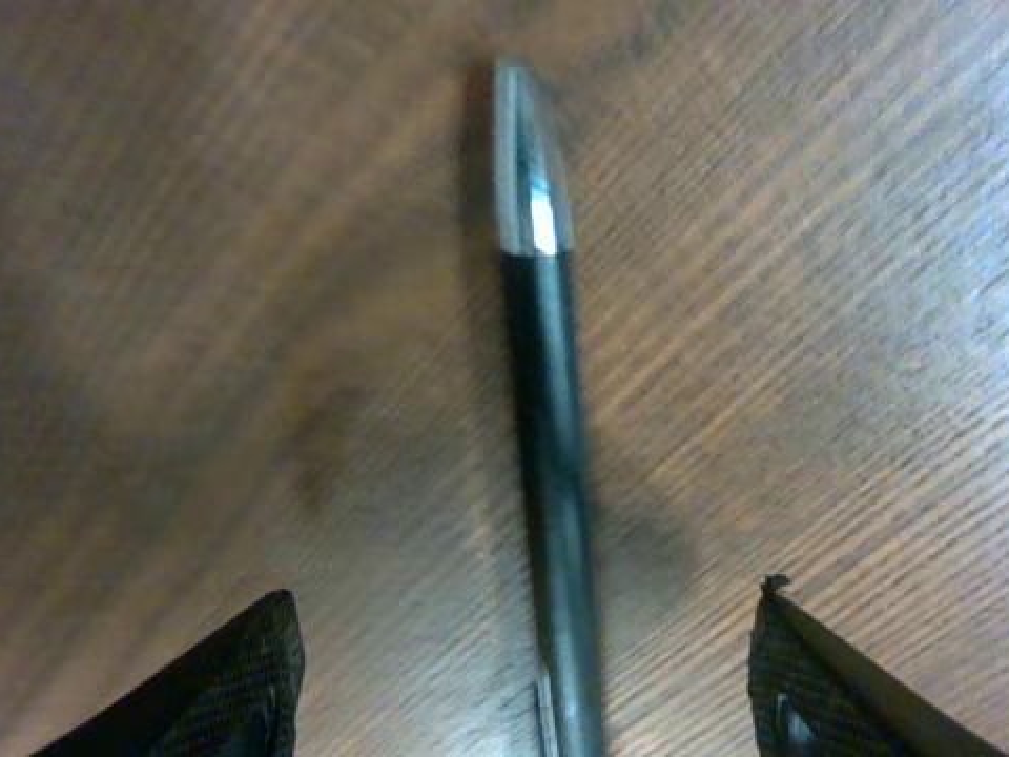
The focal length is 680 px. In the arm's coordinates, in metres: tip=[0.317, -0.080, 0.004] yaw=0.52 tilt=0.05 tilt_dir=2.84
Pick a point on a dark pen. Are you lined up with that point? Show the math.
Dark pen: at (526, 154)
Going straight down, the gripper lands at: (529, 569)
Gap right in the image ~ -0.001 m
Gap up in the image ~ 0.061 m
Image right, in the arm's axes = (cos(yaw), sin(yaw)) = (cos(0.52), sin(0.52)) = (0.868, 0.497)
Image up, in the arm's axes = (-sin(yaw), cos(yaw)) = (-0.497, 0.868)
Move = gap right * image right + gap up * image up = -0.001 * (0.868, 0.497) + 0.061 * (-0.497, 0.868) = (-0.031, 0.052) m
Goal = tip + move = (0.317, -0.080) + (-0.031, 0.052) = (0.286, -0.028) m
Length of the move = sqrt((-0.031)**2 + 0.052**2) = 0.061 m
Lined up (within 0.02 m)? 0.061 >= 0.02, so no
